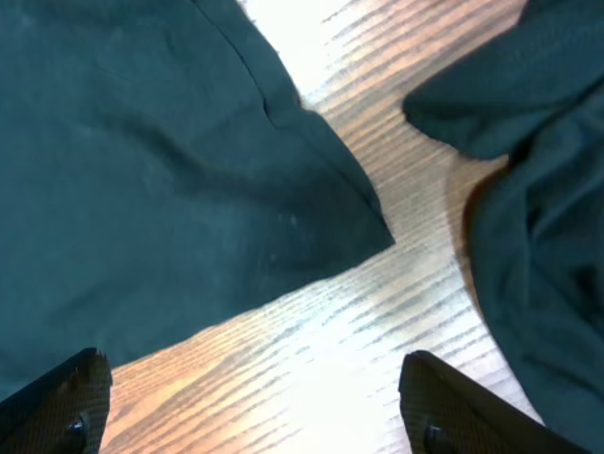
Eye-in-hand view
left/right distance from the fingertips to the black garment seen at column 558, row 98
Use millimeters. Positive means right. 128
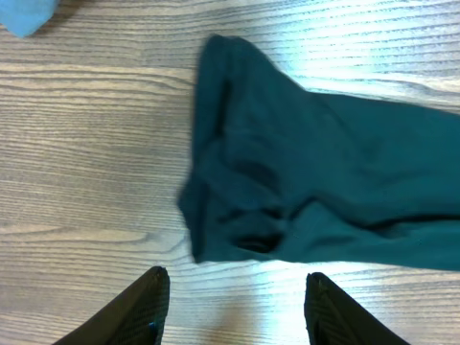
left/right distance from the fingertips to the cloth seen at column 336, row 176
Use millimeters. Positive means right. 88
